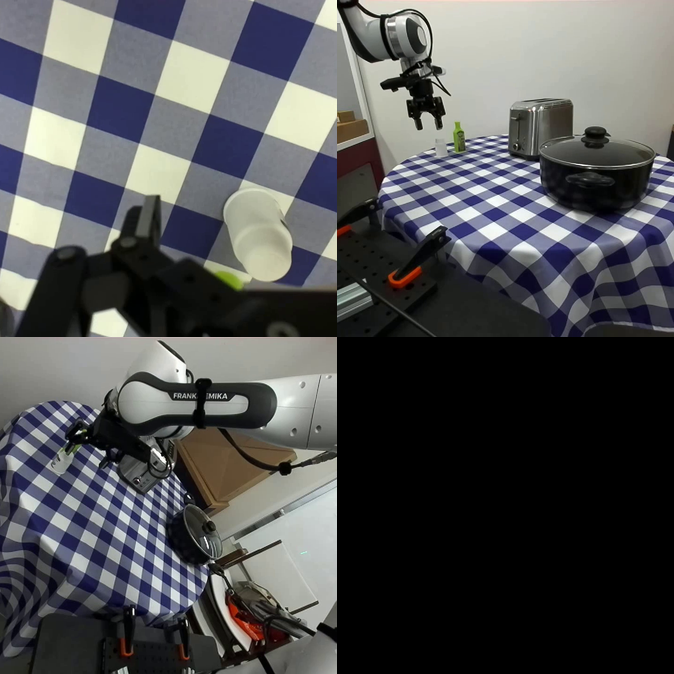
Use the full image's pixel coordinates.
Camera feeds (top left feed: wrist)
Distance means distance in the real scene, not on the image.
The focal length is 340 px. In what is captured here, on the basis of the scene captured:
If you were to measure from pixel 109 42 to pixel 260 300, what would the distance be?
0.714ft

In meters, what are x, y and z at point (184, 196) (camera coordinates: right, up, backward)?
(0.013, -0.023, -0.283)

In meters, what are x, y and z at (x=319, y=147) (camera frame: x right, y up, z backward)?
(0.114, 0.016, -0.254)

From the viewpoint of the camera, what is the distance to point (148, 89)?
25.8 cm

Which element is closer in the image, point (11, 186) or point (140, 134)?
point (140, 134)

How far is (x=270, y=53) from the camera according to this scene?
0.237m

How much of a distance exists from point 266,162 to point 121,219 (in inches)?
5.13

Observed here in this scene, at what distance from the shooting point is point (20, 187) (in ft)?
0.991

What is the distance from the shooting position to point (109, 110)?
0.880 feet

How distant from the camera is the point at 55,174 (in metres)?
0.293

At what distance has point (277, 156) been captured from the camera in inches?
10.27

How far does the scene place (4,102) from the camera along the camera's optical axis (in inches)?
10.95

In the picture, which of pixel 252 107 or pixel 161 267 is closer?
pixel 161 267

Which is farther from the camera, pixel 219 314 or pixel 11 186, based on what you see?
pixel 11 186

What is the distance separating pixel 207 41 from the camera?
0.790 feet

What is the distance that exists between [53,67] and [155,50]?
78mm

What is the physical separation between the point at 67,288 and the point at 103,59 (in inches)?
7.77
